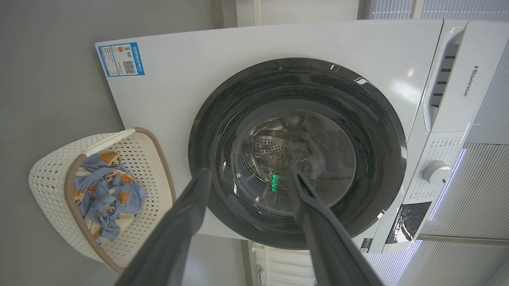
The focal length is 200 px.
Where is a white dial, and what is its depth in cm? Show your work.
Pixel: (436, 172)
Edges: (429, 182), (445, 163)
Size in pixels = sqrt((445 - 429)^2 + (182 - 163)^2) = 25 px
True size ≈ 4.9 cm
Depth = focal length * true size / size in pixels = 200 * 4.9 / 25 = 39.2 cm
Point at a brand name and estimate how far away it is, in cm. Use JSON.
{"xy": [470, 81], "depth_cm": 28.2}
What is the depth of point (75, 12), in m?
0.345
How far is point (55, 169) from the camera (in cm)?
28.8
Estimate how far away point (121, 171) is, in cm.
42.4
